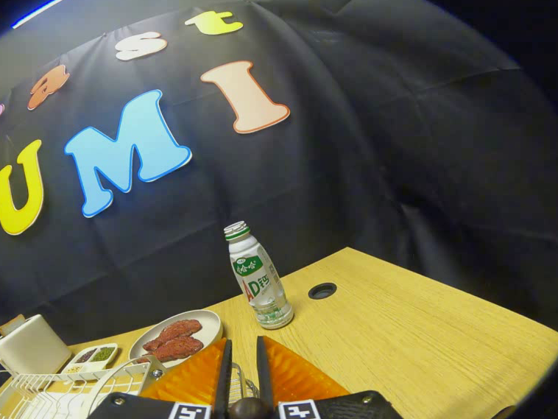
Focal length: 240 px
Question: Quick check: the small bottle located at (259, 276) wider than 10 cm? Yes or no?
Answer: no

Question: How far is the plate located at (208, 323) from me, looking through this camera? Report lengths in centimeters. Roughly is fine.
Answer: around 46 cm

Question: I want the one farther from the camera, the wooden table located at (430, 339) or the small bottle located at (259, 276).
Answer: the small bottle

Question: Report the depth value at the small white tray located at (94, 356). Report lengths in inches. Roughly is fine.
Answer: around 17 in

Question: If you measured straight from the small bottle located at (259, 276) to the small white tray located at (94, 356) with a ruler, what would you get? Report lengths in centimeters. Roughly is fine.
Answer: around 47 cm

